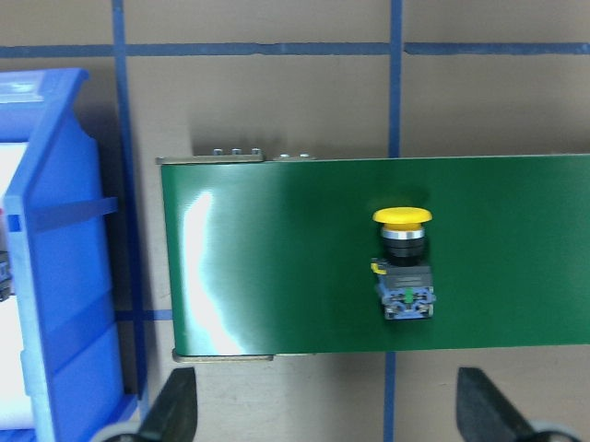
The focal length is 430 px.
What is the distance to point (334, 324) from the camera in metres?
0.334

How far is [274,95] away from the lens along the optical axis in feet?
1.234

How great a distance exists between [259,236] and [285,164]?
2.27 inches

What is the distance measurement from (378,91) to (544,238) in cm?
18.0

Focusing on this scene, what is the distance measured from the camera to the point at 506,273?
330 millimetres

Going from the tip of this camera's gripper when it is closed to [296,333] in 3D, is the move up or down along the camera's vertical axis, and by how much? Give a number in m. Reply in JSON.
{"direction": "down", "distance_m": 0.030}

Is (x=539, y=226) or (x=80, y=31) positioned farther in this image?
(x=80, y=31)

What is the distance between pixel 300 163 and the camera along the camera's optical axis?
0.317 meters

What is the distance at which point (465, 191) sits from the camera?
321mm

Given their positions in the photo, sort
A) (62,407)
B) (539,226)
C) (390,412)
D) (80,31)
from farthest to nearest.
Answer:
1. (390,412)
2. (80,31)
3. (539,226)
4. (62,407)

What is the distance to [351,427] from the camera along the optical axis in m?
0.422

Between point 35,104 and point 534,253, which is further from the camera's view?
point 534,253

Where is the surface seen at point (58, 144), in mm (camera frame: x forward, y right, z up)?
(302, -169, 56)

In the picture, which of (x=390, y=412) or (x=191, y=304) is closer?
(x=191, y=304)

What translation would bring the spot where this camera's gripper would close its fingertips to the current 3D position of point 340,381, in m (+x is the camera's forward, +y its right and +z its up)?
(0.255, 0.030, -0.097)

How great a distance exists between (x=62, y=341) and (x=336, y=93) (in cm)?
29.1

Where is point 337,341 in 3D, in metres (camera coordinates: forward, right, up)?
(0.335, 0.032, -0.093)

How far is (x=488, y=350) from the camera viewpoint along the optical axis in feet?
1.352

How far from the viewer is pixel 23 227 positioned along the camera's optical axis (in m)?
0.253

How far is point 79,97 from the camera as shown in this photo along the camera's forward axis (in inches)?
14.76

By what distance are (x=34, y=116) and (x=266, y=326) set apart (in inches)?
9.28

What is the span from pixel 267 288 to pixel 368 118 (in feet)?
0.572

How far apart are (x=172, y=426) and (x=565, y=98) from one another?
0.411 m

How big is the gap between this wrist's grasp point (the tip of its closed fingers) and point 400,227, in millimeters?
173

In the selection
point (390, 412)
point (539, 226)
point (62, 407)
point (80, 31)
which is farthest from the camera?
point (390, 412)

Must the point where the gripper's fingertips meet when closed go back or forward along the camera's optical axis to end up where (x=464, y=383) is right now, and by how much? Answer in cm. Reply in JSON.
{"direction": "back", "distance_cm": 2.1}

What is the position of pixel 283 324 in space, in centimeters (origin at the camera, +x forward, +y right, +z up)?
(33.3, -1.1, -8.0)
